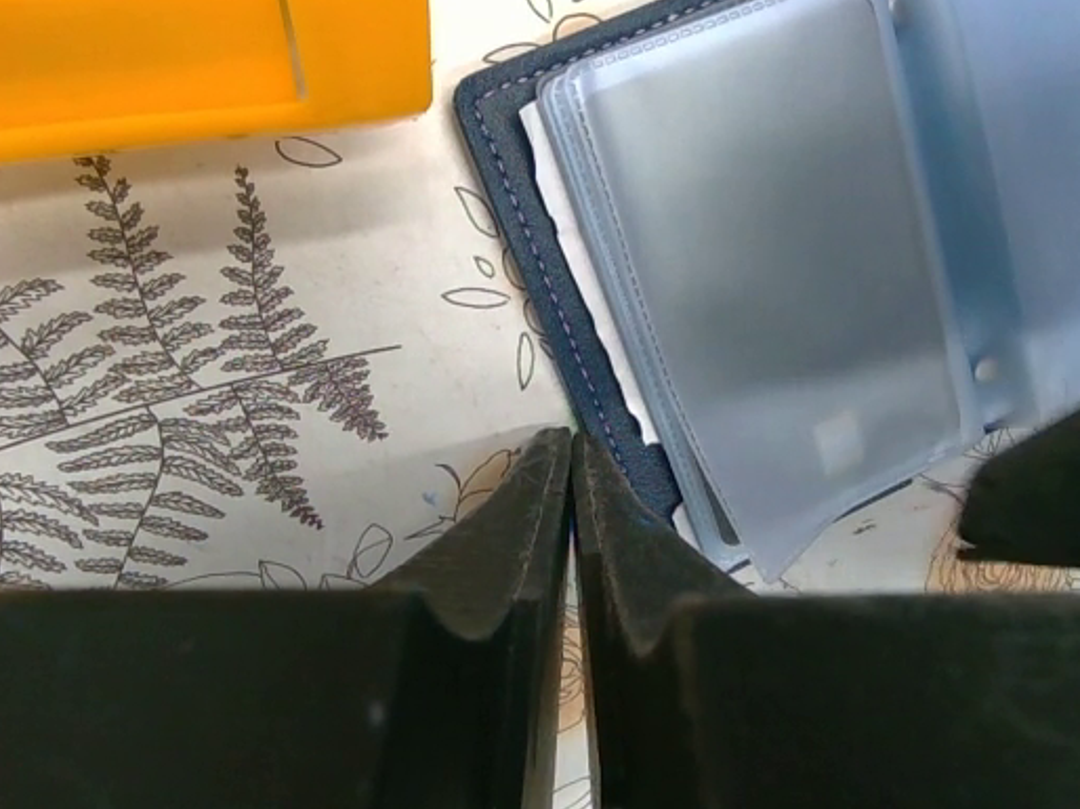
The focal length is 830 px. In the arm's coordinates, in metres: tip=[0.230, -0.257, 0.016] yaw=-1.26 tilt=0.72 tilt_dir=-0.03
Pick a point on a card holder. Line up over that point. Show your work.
Card holder: at (919, 194)
Spot straight below the gripper: (568, 454)
Offset right in the picture: about 0.062 m
Offset up in the picture: about 0.046 m
Picture right, in the arm's axes = (cos(yaw), sin(yaw)) = (cos(-1.26), sin(-1.26)) = (0.306, -0.952)
Picture up, in the arm's axes = (-sin(yaw), cos(yaw)) = (0.952, 0.306)
Move = offset right * picture right + offset up * picture up = 0.062 * (0.306, -0.952) + 0.046 * (0.952, 0.306) = (0.063, -0.045) m
Goal = tip + move = (0.230, -0.257) + (0.063, -0.045) = (0.293, -0.302) m
Length of the move = sqrt(0.063^2 + (-0.045)^2) = 0.077 m
Lined up to begin with (within 0.02 m)? 0.077 >= 0.02, so no
